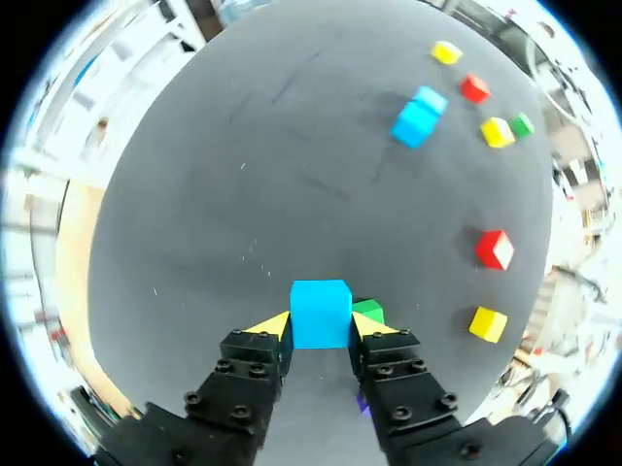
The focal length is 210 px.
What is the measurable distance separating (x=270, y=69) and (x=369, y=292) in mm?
278

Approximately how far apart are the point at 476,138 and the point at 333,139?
189 mm

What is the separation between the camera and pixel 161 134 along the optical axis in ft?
0.590

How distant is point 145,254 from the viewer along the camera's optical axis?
0.565 feet

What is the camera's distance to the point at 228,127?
180mm

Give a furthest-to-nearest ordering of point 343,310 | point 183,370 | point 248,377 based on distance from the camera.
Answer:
point 183,370, point 343,310, point 248,377

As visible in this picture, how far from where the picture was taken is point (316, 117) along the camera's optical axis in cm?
18.0

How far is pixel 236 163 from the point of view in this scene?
0.583ft

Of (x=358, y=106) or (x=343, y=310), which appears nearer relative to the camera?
(x=343, y=310)

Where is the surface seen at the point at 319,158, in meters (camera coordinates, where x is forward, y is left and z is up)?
(0.178, 0.001, 0.072)

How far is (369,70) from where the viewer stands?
18.5 centimetres

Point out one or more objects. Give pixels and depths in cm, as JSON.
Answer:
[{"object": "light blue cube", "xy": [321, 313], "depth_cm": 9.9}]

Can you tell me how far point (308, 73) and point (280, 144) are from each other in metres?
0.107

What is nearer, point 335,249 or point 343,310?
point 343,310

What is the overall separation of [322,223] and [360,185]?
48 mm

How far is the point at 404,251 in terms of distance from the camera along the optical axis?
0.571 feet

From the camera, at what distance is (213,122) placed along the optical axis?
0.180 meters

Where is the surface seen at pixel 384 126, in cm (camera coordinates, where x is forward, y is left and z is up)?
(18.0, -6.5, 11.3)
